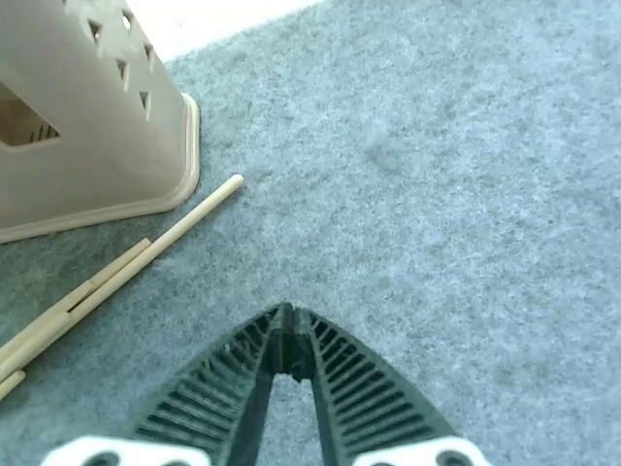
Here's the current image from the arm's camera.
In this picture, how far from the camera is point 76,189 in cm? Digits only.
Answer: 18.9
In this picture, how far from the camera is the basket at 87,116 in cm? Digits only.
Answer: 15.4
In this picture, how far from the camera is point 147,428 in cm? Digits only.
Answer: 7.5
